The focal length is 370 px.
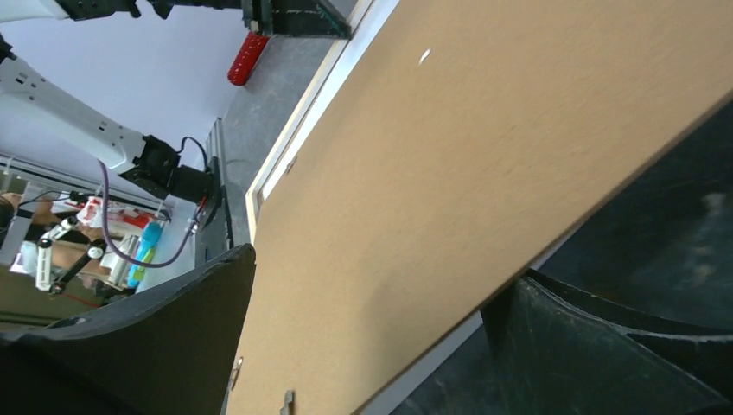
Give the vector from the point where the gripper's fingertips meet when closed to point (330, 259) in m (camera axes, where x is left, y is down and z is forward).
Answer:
(0.019, 0.013, 0.070)

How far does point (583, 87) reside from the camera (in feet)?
0.387

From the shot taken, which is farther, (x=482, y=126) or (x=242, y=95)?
(x=242, y=95)

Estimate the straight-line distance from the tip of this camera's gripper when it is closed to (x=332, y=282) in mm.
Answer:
63

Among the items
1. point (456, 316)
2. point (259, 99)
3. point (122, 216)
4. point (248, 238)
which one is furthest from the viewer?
point (122, 216)

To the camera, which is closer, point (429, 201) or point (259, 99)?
point (429, 201)

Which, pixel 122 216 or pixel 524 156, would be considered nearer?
pixel 524 156

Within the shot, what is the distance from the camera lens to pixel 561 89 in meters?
0.125

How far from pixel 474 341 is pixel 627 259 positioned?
76mm

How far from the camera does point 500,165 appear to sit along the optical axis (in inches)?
5.27

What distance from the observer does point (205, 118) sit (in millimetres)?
949

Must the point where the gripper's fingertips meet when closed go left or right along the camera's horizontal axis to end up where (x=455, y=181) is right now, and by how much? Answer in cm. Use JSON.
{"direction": "right", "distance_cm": 3.8}

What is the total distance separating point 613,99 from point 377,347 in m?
0.116

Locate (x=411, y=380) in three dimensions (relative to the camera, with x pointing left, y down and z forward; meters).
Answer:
(-0.026, 0.093, 0.202)

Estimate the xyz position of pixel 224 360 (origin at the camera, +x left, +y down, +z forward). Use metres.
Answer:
(0.045, 0.048, 0.118)

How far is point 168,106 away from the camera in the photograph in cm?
90.7

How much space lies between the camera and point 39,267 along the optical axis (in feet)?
4.134

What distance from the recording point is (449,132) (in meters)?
0.172

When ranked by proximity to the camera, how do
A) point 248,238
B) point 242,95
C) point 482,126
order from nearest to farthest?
point 482,126
point 248,238
point 242,95

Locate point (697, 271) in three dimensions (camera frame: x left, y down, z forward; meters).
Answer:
(-0.111, 0.021, 0.124)

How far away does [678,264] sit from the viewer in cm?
12.8

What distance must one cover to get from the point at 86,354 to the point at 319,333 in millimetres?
140

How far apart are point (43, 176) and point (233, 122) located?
493 millimetres

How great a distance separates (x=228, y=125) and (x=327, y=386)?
772 millimetres

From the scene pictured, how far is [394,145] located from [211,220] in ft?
1.706

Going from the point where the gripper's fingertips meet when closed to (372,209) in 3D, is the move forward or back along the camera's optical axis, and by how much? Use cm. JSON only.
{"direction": "forward", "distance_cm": 5.2}

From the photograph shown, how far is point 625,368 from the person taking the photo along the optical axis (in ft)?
0.201
